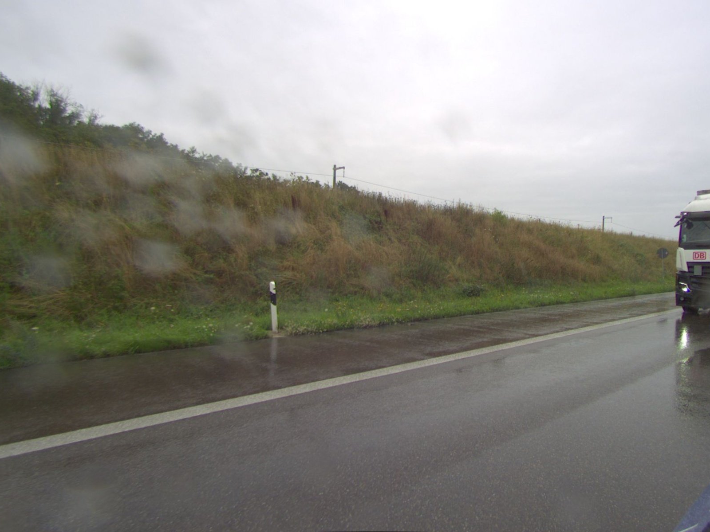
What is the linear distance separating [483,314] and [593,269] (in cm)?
1680

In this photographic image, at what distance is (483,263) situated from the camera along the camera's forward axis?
20.4 meters

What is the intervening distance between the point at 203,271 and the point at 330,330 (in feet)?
14.4

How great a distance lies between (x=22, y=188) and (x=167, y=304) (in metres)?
6.00

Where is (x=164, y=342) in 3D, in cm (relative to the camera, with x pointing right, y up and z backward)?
(-335, -129, -795)

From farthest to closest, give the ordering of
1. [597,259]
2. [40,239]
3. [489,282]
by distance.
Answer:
[597,259] > [489,282] > [40,239]

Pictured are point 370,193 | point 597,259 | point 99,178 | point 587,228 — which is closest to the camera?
point 99,178

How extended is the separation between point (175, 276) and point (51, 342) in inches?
179

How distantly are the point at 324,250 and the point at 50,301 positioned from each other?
8262mm

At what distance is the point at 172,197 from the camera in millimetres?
15229

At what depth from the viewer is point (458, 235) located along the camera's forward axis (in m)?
21.7

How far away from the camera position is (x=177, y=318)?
402 inches

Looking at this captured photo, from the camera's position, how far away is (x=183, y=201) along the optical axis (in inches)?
580

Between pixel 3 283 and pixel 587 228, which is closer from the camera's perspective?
pixel 3 283

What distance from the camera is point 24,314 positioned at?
941 centimetres

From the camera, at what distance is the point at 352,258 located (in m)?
16.3

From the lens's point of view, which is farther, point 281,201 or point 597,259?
point 597,259

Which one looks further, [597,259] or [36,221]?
[597,259]

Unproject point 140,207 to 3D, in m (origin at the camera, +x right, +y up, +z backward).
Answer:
(-6.73, 1.78, -14.18)

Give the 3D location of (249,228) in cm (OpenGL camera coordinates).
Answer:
(-331, 114, -1409)

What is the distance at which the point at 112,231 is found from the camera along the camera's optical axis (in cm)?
1151

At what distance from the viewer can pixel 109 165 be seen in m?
15.1

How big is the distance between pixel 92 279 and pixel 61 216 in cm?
269
